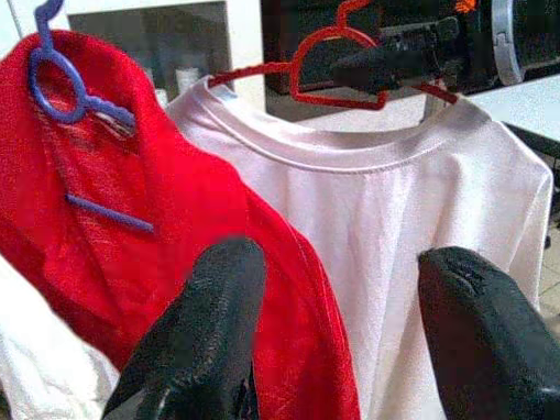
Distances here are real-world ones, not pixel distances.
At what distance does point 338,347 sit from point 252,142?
0.195 m

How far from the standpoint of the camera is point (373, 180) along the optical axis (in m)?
0.356

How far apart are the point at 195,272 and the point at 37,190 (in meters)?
0.234

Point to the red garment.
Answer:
(144, 216)

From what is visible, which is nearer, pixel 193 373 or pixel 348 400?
pixel 193 373

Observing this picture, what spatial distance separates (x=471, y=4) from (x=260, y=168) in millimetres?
205

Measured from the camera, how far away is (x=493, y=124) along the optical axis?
1.026 ft

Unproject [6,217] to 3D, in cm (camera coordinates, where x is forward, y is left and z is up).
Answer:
(28.3, 16.8, -0.5)

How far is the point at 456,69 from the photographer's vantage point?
0.283 metres

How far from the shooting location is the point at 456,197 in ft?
1.068

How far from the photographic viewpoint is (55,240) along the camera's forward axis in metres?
0.289

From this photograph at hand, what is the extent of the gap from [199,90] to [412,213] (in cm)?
20.6

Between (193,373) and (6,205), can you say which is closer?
(193,373)

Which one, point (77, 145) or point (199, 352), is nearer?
point (199, 352)

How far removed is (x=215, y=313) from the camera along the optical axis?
0.070m

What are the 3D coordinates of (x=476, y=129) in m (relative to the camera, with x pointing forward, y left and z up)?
(0.319, -0.143, 0.058)

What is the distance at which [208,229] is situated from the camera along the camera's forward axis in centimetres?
25.0

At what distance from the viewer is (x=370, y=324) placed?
0.387 m
